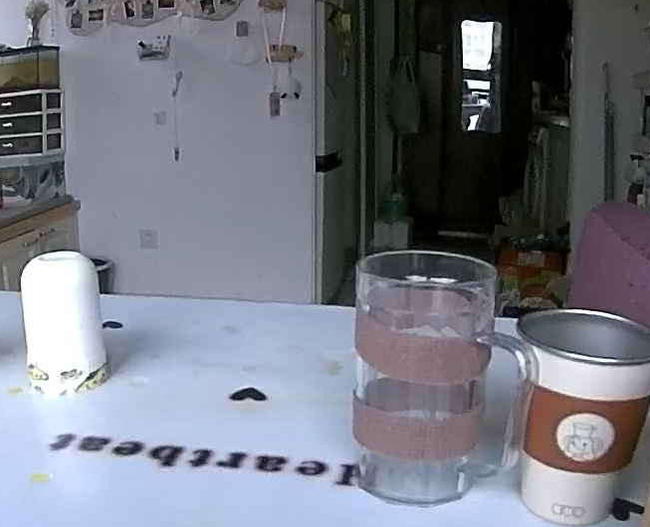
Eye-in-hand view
Does the point at (x=237, y=118) lie beyond 1 metre of the camera? Return a boolean.
=> True
Going by depth from the camera, is the point at (x=579, y=341) the nearer one relative to the point at (x=272, y=388)? Return a boolean.
=> True
How far away does the point at (x=628, y=238) sit from the point where this was shot? Answer in a sentence.
=> Measured from the camera, the point at (x=628, y=238) is 1.18 metres away.
Estimate how far from the lens the point at (x=554, y=218) is. Answer in a sentence.
=> In camera coordinates, the point at (x=554, y=218) has a depth of 3.41 metres.
Tell me the distance from the camera to the point at (x=443, y=51). Answer in a sentence.
=> The range from the camera to the point at (x=443, y=51) is 4.34 metres.
Looking at this photo, what's the depth of the point at (x=423, y=195)? Answer in a sentence.
=> Along the camera's viewing axis, the point at (x=423, y=195) is 4.54 metres out.
Distance from the point at (x=554, y=218) to the point at (x=423, y=195)? Answer in a sentence.
=> distance from the point at (x=423, y=195) to the point at (x=554, y=218) is roughly 1.24 metres
